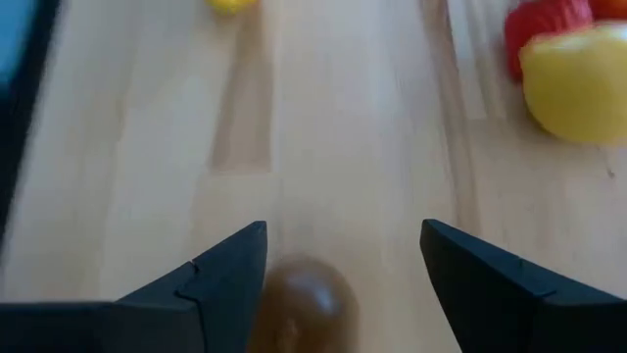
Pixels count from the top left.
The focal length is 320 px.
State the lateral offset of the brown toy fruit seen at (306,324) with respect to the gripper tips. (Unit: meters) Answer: 0.016 m to the left
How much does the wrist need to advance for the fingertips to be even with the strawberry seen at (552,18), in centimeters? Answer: 5.3 cm
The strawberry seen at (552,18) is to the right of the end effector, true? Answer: yep
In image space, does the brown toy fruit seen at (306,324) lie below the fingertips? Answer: yep
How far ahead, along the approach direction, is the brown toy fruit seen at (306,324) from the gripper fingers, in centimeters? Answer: 0.7 cm
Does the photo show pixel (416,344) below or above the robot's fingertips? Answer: below
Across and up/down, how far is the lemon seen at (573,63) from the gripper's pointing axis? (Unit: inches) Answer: 3.3 in to the right; 2.1 in up
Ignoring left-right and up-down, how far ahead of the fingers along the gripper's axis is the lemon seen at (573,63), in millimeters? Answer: 30 mm
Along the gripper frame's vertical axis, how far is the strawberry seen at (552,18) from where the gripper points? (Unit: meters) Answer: 0.072 m up
